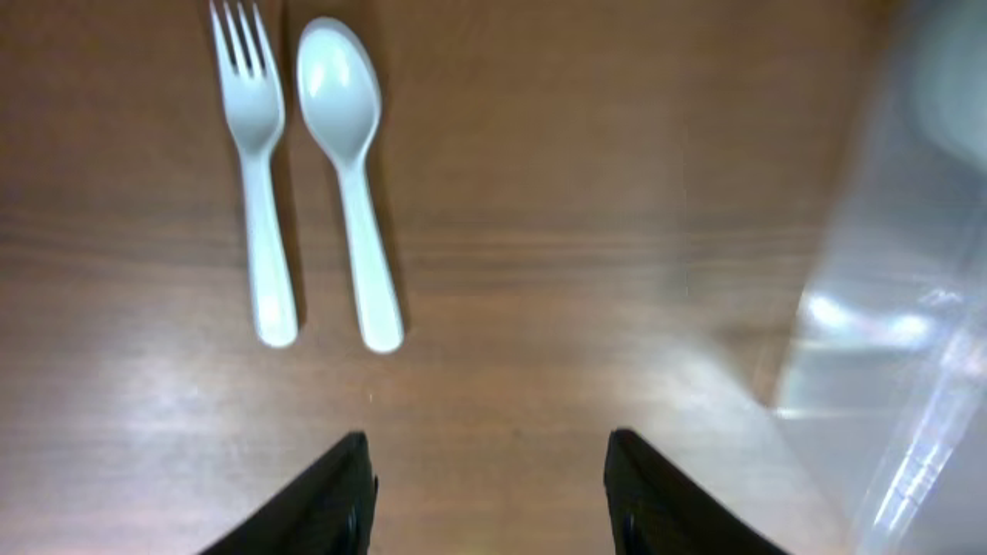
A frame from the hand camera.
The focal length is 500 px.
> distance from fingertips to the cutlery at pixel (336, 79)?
Approx. 17.9 cm
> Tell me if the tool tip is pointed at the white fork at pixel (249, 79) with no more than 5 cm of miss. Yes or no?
No
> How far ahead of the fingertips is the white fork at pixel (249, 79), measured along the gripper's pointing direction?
Approx. 15.6 cm
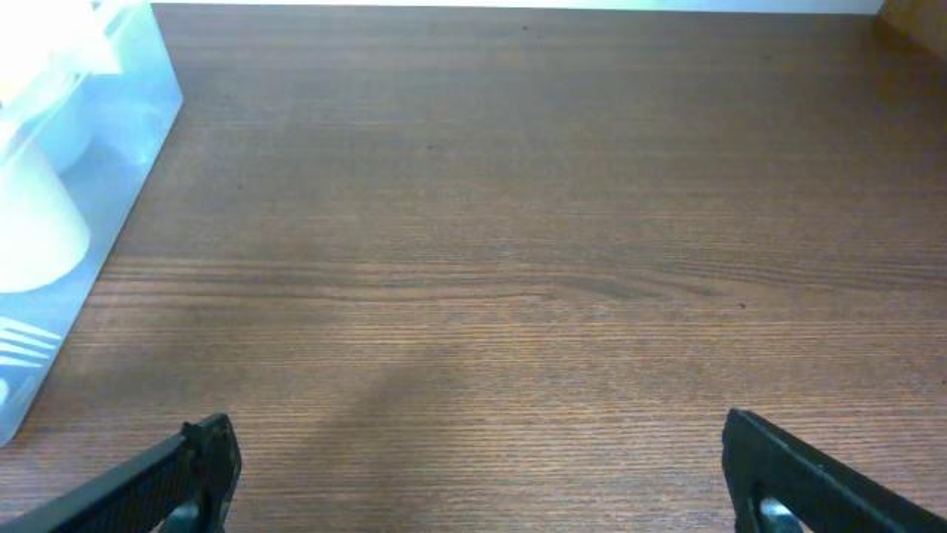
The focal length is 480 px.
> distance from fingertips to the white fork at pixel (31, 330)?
Approx. 24.7 cm
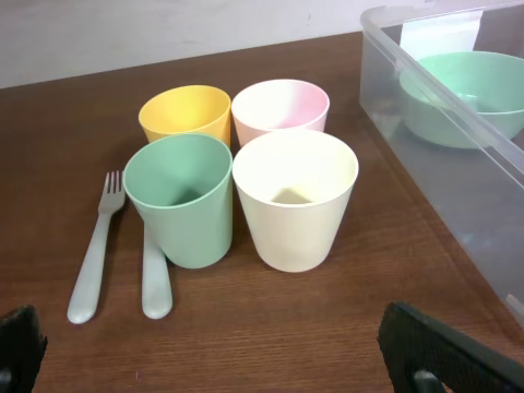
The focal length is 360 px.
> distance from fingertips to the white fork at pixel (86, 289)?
Approx. 20.5 cm
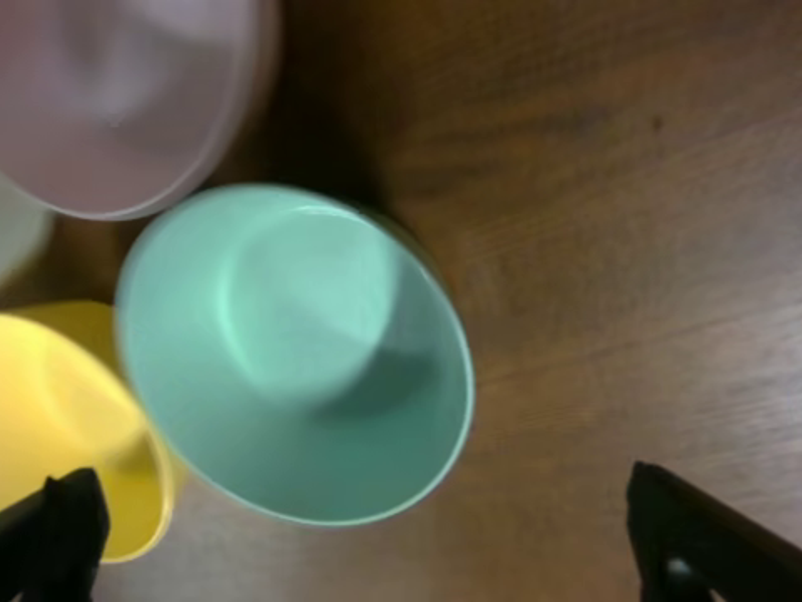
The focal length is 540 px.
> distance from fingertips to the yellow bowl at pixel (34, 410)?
Approx. 23.8 cm
